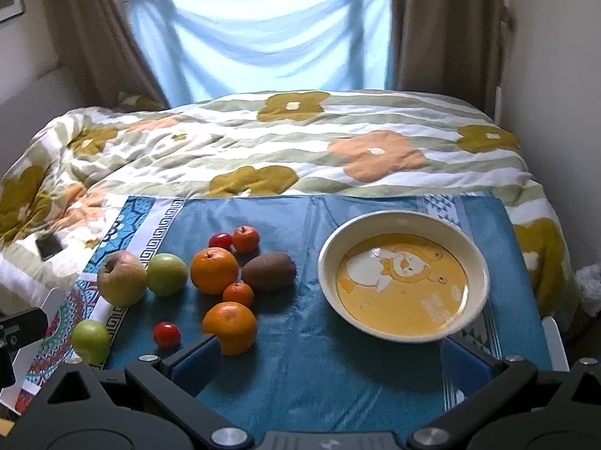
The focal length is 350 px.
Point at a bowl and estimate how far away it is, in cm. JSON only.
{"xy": [371, 225], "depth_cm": 45.8}
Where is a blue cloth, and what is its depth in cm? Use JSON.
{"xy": [289, 32], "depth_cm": 140.6}
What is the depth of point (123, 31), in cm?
122.5
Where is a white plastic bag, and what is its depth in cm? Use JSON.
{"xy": [599, 281], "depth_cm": 70.7}
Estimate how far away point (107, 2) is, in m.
1.060
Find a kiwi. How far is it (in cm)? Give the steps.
Position in the image: (271, 271)
Endpoints: (242, 277), (295, 266)
Size in the image = sqrt((295 - 242)**2 + (277 - 266)**2) = 54 px
Physical size ~ 6.6 cm
Depth = focal length * physical size / size in the image = 350 * 6.6 / 54 = 42.8 cm
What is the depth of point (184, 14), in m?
1.296
